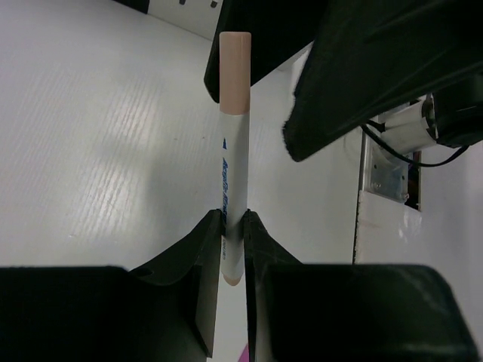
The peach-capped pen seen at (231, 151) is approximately 1 cm in width.
